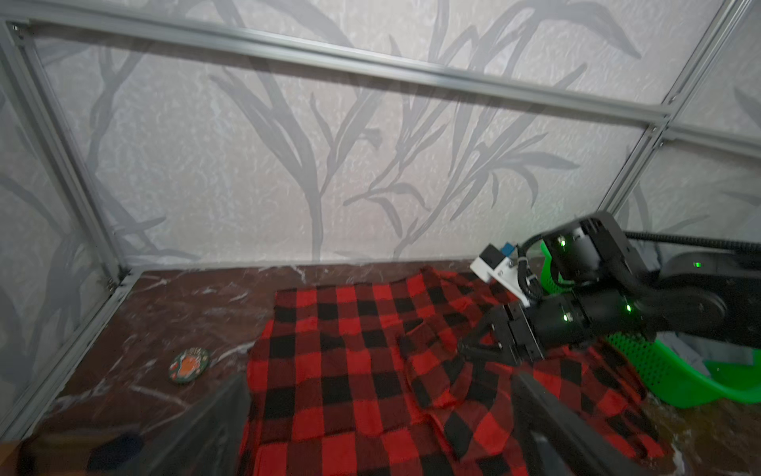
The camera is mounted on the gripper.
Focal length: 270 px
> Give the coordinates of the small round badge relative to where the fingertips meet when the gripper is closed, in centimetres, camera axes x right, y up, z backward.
(-27.5, -12.2, -29.2)
